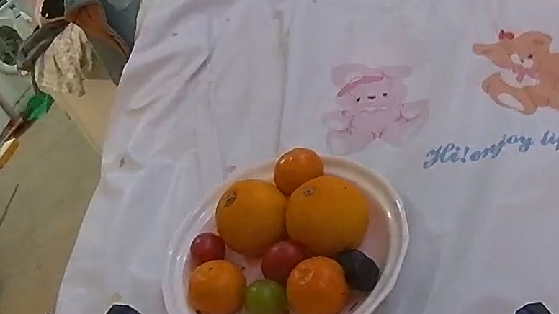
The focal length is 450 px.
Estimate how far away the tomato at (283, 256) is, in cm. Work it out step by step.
Physical size ≈ 3.6 cm
Endpoints: (265, 278), (296, 242)
Apparent size = sqrt((296 - 265)^2 + (278 - 242)^2) = 48 px
Distance = focal length * physical size / apparent size = 450 * 3.6 / 48 = 33.8 cm
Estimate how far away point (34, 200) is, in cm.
155.5
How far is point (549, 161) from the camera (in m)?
0.329
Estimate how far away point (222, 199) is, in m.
0.355
